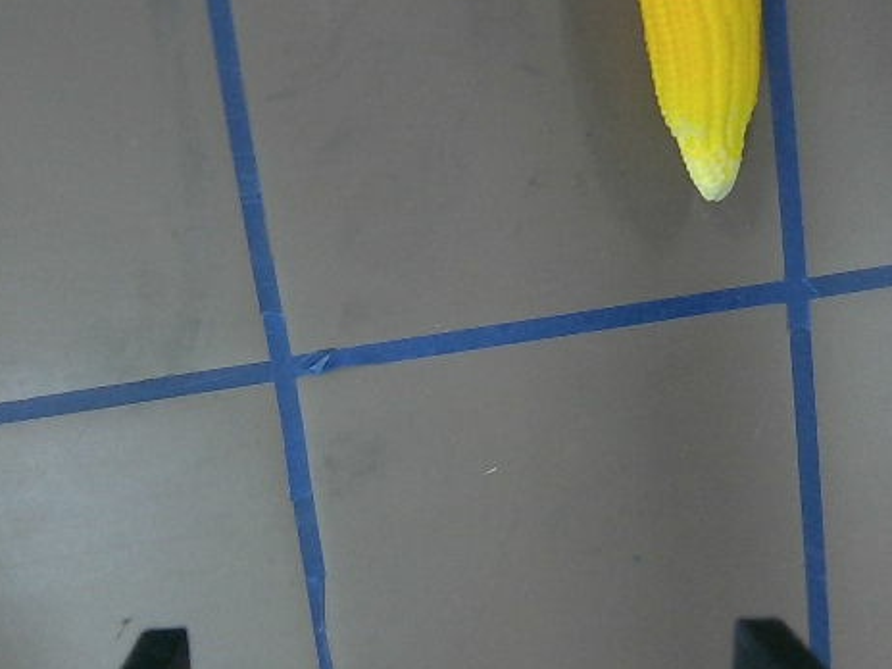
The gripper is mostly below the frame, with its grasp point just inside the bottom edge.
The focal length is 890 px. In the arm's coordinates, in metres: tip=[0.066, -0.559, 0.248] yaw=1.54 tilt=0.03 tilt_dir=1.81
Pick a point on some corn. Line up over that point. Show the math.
Corn: at (696, 14)
Going straight down, the gripper lands at: (406, 396)
Gap right in the picture ~ 0.114 m
Gap up in the picture ~ 0.159 m
Picture right, in the arm's axes = (cos(yaw), sin(yaw)) = (cos(1.54), sin(1.54)) = (0.031, 1.000)
Picture up, in the arm's axes = (-sin(yaw), cos(yaw)) = (-1.000, 0.031)
Move = gap right * picture right + gap up * picture up = 0.114 * (0.031, 1.000) + 0.159 * (-1.000, 0.031) = (-0.155, 0.119) m
Goal = tip + move = (0.066, -0.559) + (-0.155, 0.119) = (-0.089, -0.440) m
Distance to move = sqrt((-0.155)**2 + 0.119**2) = 0.195 m
Lined up to begin with (within 0.02 m)? 0.195 >= 0.02, so no
